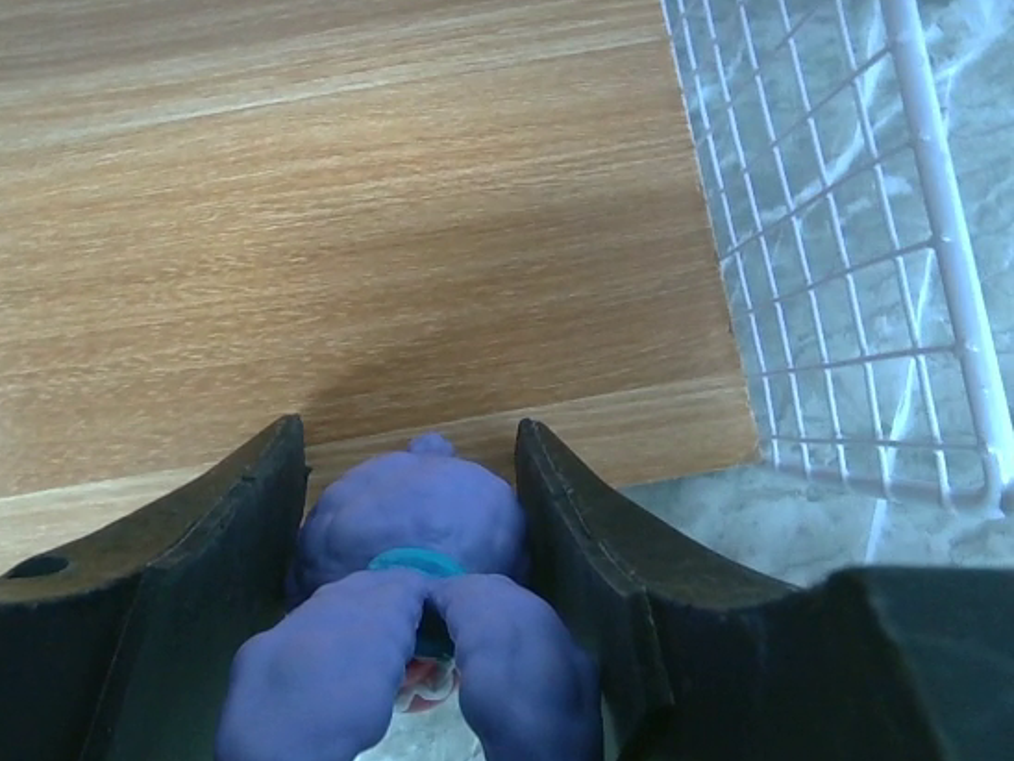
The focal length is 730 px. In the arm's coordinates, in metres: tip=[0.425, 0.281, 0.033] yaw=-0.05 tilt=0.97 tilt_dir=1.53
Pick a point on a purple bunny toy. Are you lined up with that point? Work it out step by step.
Purple bunny toy: pixel (419, 539)
Spot straight below the gripper: (412, 417)
Gap right in the picture ~ 0.004 m
Gap up in the picture ~ -0.017 m
Picture right, in the arm's axes = (cos(yaw), sin(yaw)) = (cos(-0.05), sin(-0.05)) = (0.999, -0.050)
Picture up, in the arm's axes = (-sin(yaw), cos(yaw)) = (0.050, 0.999)
Move = gap right * picture right + gap up * picture up = 0.004 * (0.999, -0.050) + (-0.017) * (0.050, 0.999) = (0.003, -0.017) m
Target = tip + move = (0.425, 0.281) + (0.003, -0.017) = (0.428, 0.264) m
Length of the move = sqrt(0.003**2 + (-0.017)**2) = 0.017 m
Lined up (within 0.02 m)? 0.017 < 0.02, so yes
